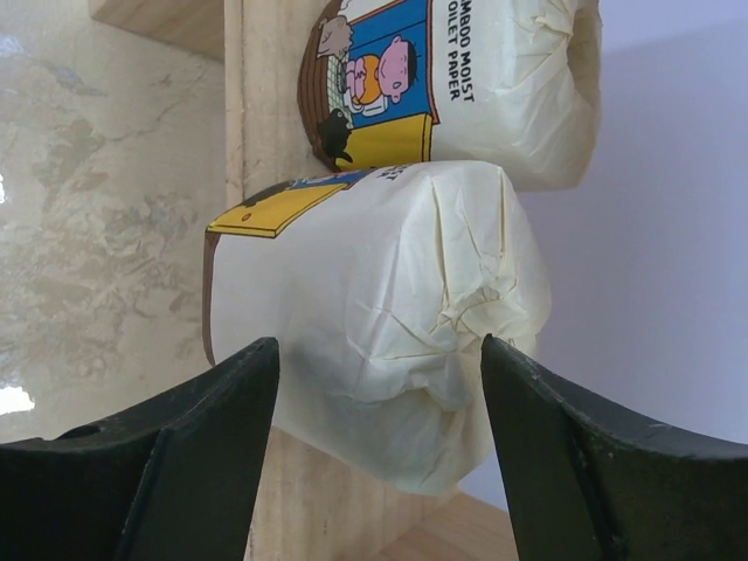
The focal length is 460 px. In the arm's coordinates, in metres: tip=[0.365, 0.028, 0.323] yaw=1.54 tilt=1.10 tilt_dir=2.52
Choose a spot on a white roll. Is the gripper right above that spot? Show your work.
White roll: pixel (380, 274)
Spot straight below the gripper: (378, 342)
Offset right in the image ≈ -0.015 m
Offset up in the image ≈ 0.022 m
Image right, in the arm's axes = (cos(yaw), sin(yaw)) = (cos(1.54), sin(1.54)) = (0.031, 1.000)
Image up, in the arm's axes = (-sin(yaw), cos(yaw)) = (-1.000, 0.031)
Move = offset right * image right + offset up * image up = -0.015 * (0.031, 1.000) + 0.022 * (-1.000, 0.031) = (-0.022, -0.014) m
New position = tip + move = (0.365, 0.028) + (-0.022, -0.014) = (0.343, 0.014) m
Length of the move = sqrt((-0.022)^2 + (-0.014)^2) = 0.026 m
Lined up (within 0.02 m)? 0.026 >= 0.02, so no
